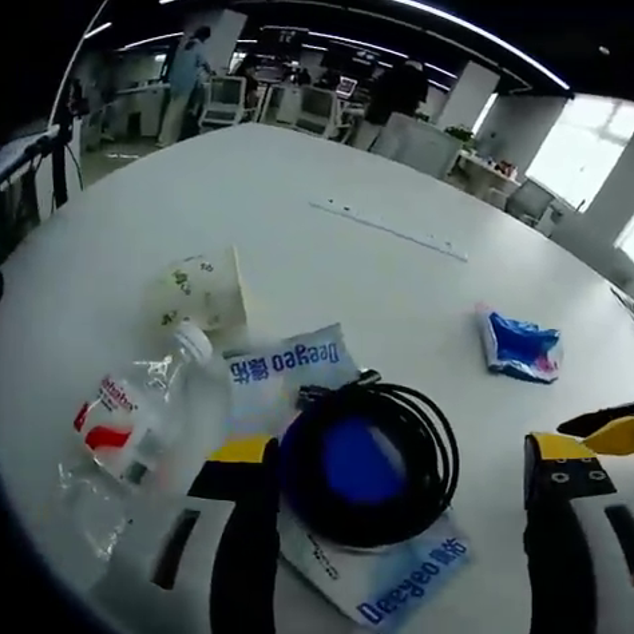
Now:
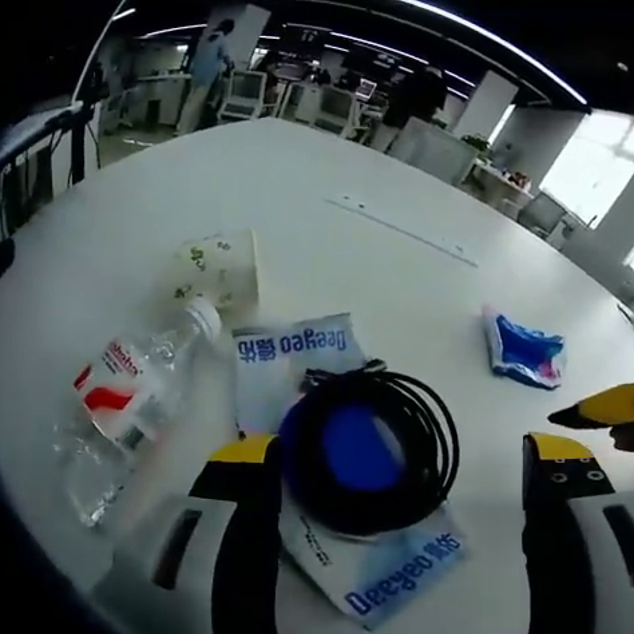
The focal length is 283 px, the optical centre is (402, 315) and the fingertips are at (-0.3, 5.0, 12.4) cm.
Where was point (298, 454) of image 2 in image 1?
[298, 471]
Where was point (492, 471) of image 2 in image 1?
[493, 472]
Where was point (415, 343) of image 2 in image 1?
[408, 348]
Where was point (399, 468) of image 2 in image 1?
[400, 478]
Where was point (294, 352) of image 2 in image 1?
[287, 369]
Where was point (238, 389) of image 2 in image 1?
[234, 411]
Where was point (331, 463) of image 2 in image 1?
[331, 478]
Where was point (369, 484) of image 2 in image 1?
[371, 497]
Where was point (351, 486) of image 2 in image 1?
[353, 499]
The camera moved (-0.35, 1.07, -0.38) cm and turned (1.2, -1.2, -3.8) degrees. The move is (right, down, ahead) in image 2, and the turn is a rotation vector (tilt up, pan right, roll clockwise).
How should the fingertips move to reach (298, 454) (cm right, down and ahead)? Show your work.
Match in image 1: (298, 471)
Lens distortion: too large to triangulate
Estimated depth ≈ 14.6 cm
Right of the camera ≈ -6.2 cm
Down from the camera ≈ 8.3 cm
Offset = (right, down, depth) − fingertips = (-6.2, 8.3, 14.6) − (-0.3, 5.0, 12.4) = (-5.9, 3.3, 2.2) cm
Would the fingertips close on that exact spot? no
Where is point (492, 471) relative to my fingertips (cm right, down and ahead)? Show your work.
Match in image 1: (493, 472)
Lens distortion: too large to triangulate
Estimated depth ≈ 21.2 cm
Right of the camera ≈ 7.9 cm
Down from the camera ≈ 13.7 cm
Offset = (right, down, depth) − fingertips = (7.9, 13.7, 21.2) − (-0.3, 5.0, 12.4) = (8.2, 8.7, 8.8) cm
Would the fingertips close on that exact spot? no
